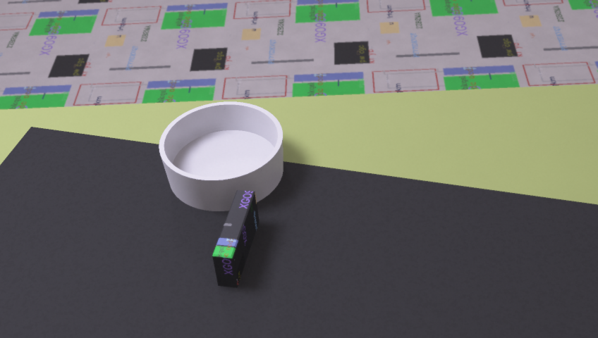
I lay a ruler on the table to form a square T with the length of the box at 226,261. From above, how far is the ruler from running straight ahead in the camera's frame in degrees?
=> 79°
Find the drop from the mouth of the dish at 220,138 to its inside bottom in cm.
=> 2cm
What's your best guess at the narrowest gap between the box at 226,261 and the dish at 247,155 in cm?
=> 1cm
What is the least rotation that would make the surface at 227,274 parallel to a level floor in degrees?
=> 90°
